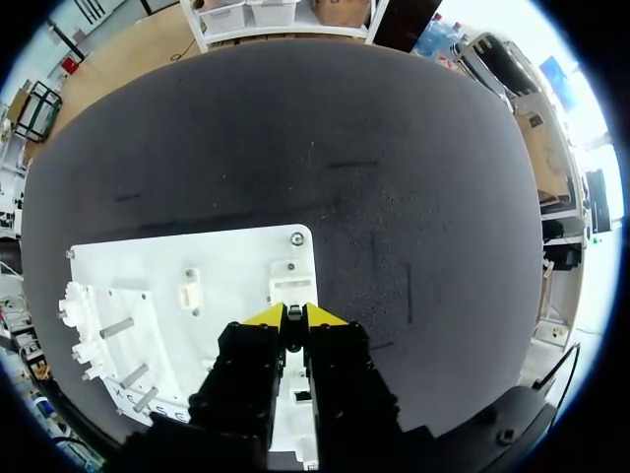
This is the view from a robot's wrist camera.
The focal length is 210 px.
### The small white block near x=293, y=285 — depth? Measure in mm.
Approximately 127 millimetres.

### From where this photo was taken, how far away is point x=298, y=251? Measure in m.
0.148 metres.

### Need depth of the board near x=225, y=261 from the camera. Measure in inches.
Close to 5.7 inches.

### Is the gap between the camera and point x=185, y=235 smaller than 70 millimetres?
nope

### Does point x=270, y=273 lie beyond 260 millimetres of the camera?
nope

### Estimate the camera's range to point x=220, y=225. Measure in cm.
15.5 centimetres.

